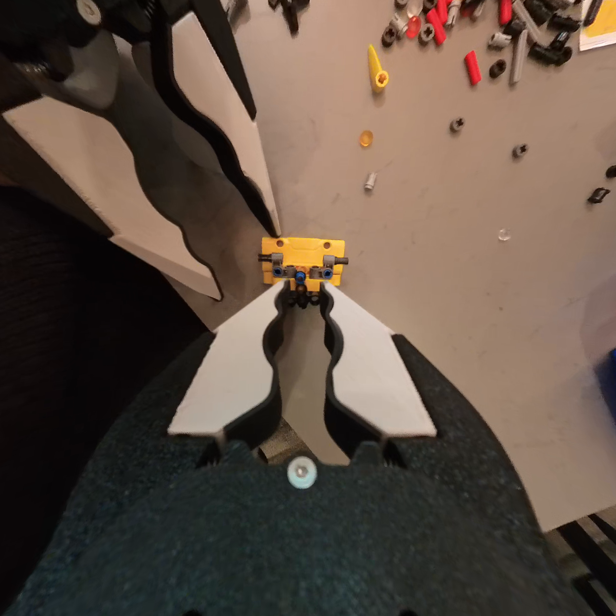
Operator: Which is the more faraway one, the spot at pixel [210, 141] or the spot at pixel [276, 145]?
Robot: The spot at pixel [276, 145]
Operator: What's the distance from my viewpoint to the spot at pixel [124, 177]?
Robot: 9.7cm
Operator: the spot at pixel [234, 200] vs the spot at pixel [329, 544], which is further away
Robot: The spot at pixel [234, 200]
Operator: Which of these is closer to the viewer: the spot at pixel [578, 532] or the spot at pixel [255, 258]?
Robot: The spot at pixel [255, 258]
